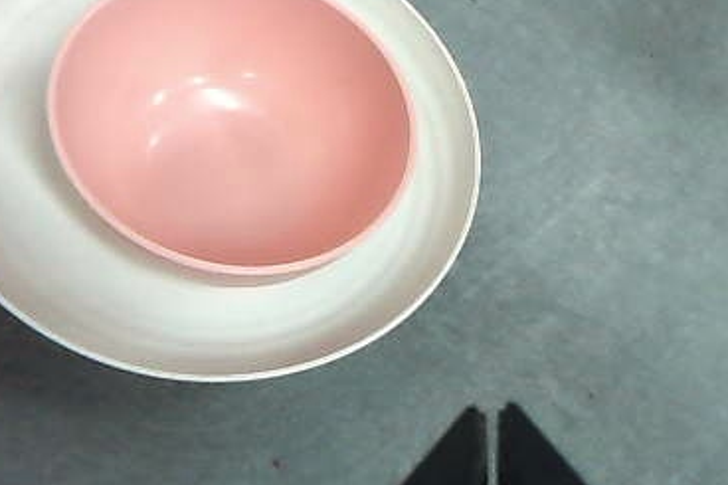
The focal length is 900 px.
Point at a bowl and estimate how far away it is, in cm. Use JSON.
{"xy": [230, 117], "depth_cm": 36.7}
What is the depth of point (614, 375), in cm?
37.9
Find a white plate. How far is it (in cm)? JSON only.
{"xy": [18, 226], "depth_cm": 28.8}
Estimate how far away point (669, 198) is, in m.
0.432
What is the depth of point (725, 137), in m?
0.464
